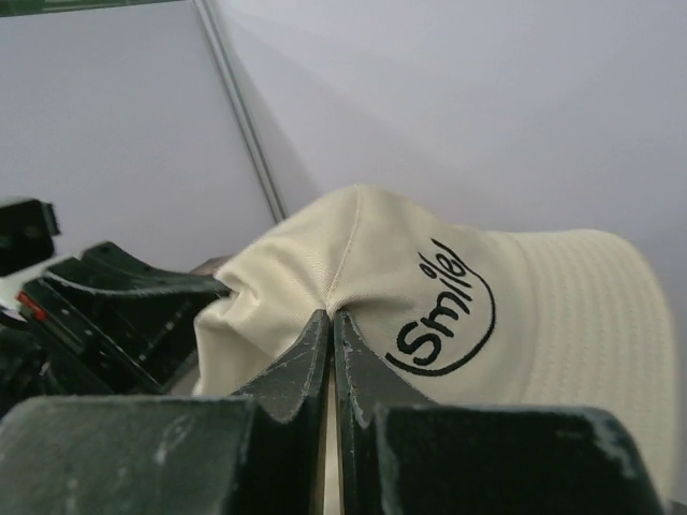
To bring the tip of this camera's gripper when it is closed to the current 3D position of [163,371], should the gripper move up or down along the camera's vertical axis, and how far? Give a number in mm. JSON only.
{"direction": "down", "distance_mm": 44}

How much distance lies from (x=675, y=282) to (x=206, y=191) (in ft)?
2.494

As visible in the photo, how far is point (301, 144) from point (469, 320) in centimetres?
67.7

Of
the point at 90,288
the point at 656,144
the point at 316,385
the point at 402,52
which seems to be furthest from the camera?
the point at 402,52

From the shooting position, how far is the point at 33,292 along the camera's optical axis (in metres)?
0.233

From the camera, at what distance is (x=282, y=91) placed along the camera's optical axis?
0.756 meters

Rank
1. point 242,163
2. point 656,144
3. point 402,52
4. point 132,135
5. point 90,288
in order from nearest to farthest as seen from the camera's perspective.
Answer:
point 90,288, point 656,144, point 402,52, point 132,135, point 242,163

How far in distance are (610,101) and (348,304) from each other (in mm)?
452

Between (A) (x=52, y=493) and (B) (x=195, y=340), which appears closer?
(A) (x=52, y=493)

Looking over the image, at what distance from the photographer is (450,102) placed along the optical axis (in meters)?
0.564

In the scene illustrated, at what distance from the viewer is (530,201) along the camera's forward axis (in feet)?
1.820

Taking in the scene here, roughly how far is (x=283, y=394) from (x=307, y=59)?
0.710 meters

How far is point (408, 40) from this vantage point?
1.844 feet

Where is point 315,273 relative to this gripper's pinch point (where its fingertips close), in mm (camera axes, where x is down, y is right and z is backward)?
(-16, -7, -8)

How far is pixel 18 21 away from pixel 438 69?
611 millimetres

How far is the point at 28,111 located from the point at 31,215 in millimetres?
505

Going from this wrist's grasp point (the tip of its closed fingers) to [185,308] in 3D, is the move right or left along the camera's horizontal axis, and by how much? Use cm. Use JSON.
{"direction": "left", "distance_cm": 8.6}

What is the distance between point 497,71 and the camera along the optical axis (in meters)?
0.506

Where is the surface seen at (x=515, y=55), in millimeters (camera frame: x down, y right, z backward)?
(-240, 201, -485)

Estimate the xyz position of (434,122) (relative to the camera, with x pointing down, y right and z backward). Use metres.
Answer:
(-0.196, 0.128, -0.593)

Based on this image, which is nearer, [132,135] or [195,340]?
[195,340]

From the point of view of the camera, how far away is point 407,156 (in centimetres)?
64.8

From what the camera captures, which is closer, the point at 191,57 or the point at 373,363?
the point at 373,363

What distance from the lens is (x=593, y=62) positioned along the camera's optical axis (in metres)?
0.440

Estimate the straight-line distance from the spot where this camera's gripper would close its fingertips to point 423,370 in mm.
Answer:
39

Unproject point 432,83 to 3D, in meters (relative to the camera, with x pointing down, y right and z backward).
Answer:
(-0.242, 0.120, -0.568)

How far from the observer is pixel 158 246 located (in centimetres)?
77.7
